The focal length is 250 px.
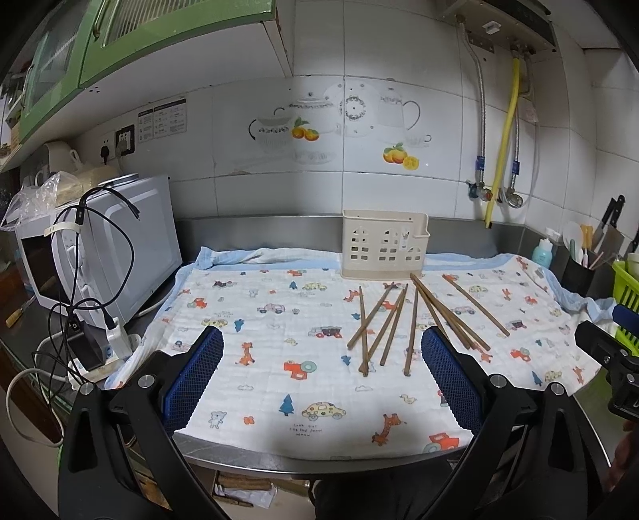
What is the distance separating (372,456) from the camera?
0.20 metres

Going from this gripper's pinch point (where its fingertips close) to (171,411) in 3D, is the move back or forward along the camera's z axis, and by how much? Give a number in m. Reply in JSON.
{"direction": "back", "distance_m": 0.076}

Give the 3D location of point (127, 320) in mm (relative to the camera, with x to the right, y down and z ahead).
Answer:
(-375, 118, 353)

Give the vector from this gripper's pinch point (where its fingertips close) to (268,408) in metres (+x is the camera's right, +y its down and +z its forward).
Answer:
(-0.065, 0.148, 0.125)

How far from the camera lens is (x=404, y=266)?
1.744 ft

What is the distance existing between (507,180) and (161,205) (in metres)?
0.95

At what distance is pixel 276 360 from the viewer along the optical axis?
332mm

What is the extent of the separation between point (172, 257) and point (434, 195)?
0.71 meters

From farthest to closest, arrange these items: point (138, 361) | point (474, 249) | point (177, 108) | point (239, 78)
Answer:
point (474, 249), point (177, 108), point (239, 78), point (138, 361)

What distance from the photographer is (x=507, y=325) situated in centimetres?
37.2

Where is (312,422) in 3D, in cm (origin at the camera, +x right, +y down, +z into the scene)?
(-1.1, 19.0, 24.1)

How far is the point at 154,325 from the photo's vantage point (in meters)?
0.34

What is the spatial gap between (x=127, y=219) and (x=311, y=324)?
0.40 meters

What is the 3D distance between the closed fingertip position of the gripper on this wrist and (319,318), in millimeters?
301

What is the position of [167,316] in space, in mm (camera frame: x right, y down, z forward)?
(-288, 107, 384)

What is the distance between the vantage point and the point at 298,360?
0.33 m

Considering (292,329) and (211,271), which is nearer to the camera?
(292,329)

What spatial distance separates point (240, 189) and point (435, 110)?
1.812 feet

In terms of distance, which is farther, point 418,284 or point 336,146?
point 336,146

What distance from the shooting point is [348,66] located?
18.26 inches

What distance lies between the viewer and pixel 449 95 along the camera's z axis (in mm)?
487

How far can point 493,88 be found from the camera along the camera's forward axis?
1.507 feet

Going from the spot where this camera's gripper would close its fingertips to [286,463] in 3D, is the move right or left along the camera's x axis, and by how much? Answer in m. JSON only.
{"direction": "left", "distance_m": 0.037}

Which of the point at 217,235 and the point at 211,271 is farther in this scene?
the point at 217,235

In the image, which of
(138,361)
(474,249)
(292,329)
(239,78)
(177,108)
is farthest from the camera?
(474,249)

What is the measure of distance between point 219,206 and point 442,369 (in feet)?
2.10

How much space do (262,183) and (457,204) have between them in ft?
1.78
